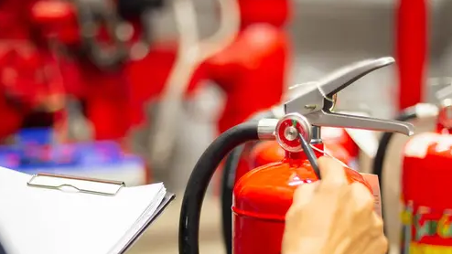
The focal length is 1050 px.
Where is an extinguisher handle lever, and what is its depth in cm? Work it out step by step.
Pixel: (332, 86)
Edge pixels: (285, 111), (391, 57)
Size in the image = √((391 - 285)² + (111 - 57)²) = 119 px
Physical size ≈ 14.3 cm
Distance from the camera = focal length · physical size / size in the image = 1050 · 14.3 / 119 = 126.2 cm
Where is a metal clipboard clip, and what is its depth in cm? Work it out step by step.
Pixel: (76, 184)
Edge pixels: (28, 180), (123, 186)
Size in the image = √((123 - 28)² + (186 - 180)²) = 95 px
Physical size ≈ 12.0 cm
Distance from the camera = focal length · physical size / size in the image = 1050 · 12.0 / 95 = 132.6 cm
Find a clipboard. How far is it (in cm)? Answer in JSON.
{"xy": [69, 235], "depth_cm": 119.0}
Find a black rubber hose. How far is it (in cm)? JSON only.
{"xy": [380, 171], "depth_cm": 152.8}
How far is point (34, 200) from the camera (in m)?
1.263
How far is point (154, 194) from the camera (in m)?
1.249
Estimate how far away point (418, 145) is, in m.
1.414
